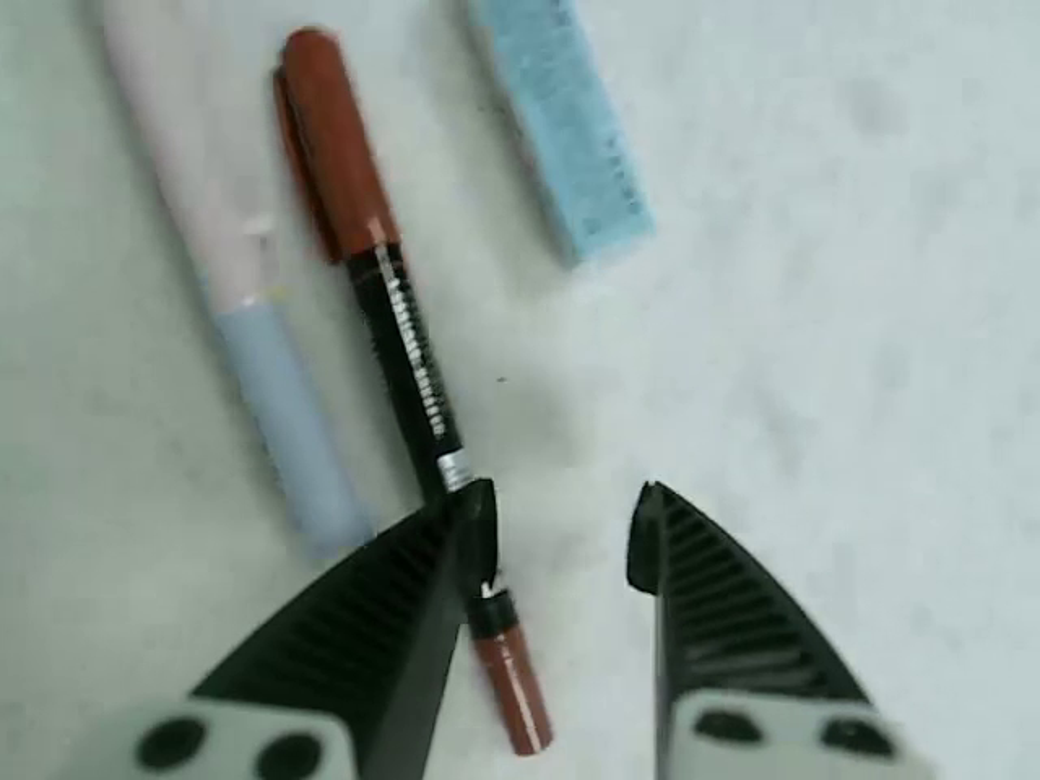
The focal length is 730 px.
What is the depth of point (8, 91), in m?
0.14
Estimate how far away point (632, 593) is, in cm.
16.2
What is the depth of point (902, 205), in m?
0.16
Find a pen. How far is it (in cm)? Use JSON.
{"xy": [156, 56], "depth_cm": 14.3}
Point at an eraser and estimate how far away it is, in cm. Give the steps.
Location: (532, 41)
Edges: (517, 133), (606, 98)
Size in pixels = √((606 - 517)² + (133 - 98)²) = 96 px
Real size ≈ 1.8 cm
Distance from the camera = focal length · real size / size in pixels = 730 · 1.8 / 96 = 13.7 cm
